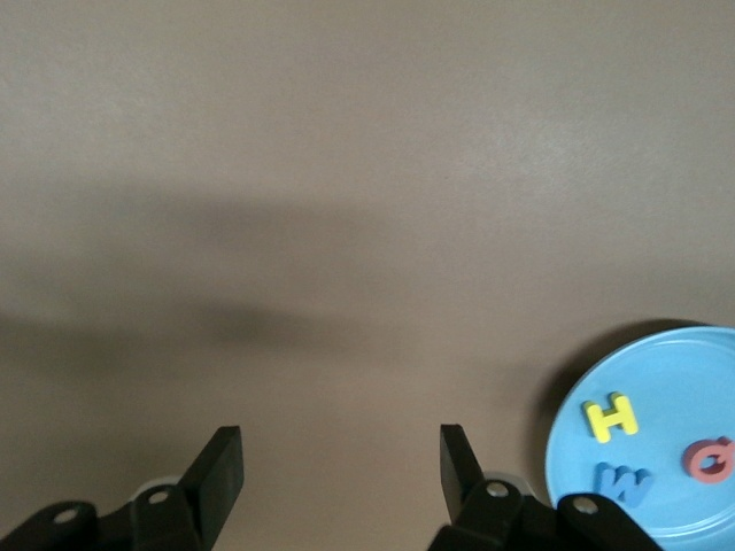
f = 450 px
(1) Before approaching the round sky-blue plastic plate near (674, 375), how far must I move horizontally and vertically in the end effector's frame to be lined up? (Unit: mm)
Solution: You'd move 234 mm right and 30 mm down.
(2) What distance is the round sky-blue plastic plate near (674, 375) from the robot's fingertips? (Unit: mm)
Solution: 281 mm, roughly.
